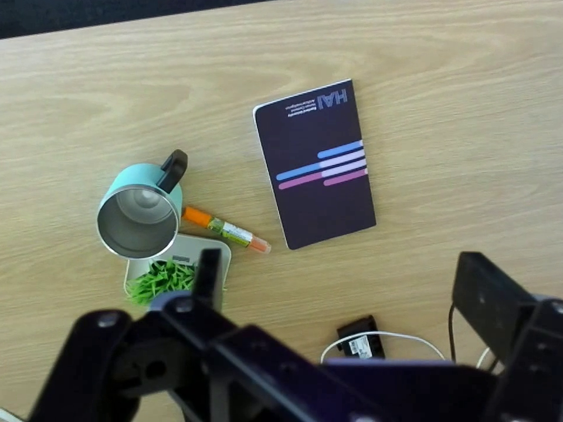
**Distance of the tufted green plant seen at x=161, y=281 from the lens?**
0.540 m.

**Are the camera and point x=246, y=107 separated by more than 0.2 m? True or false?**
True.

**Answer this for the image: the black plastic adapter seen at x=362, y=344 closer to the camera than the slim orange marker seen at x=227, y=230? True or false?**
False.

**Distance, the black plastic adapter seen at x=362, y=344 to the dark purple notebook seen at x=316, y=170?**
0.301 m.

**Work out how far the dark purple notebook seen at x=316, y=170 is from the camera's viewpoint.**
0.576 m.

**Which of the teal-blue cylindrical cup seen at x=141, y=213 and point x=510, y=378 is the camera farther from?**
The teal-blue cylindrical cup seen at x=141, y=213.

